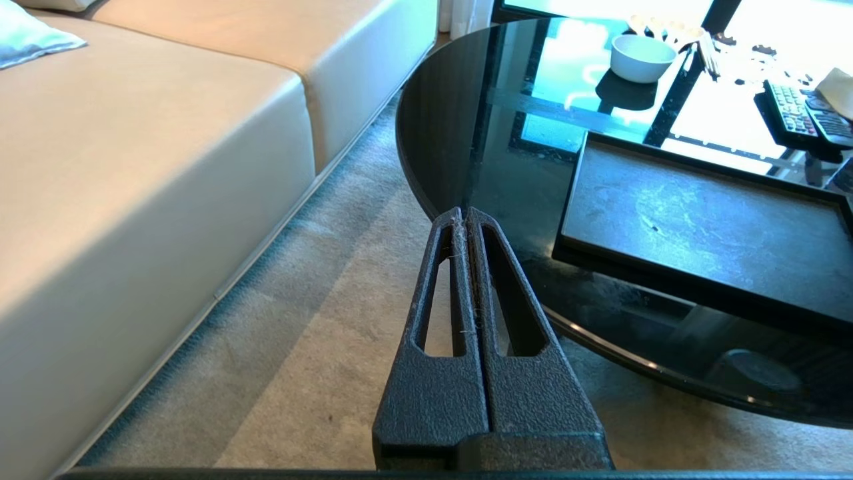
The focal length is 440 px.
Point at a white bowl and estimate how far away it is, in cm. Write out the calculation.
Location: (641, 54)
Edges: (611, 51), (668, 66)
Span in pixels = √((668 - 611)² + (66 - 51)²) = 59 px
Actual span ≈ 10.4 cm
Distance = focal length × actual span / span in pixels = 440 × 10.4 / 59 = 77.6 cm
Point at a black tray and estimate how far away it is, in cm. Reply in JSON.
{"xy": [715, 234], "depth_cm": 53.5}
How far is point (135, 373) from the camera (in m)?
0.657
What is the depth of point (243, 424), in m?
0.784
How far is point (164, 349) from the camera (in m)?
0.703
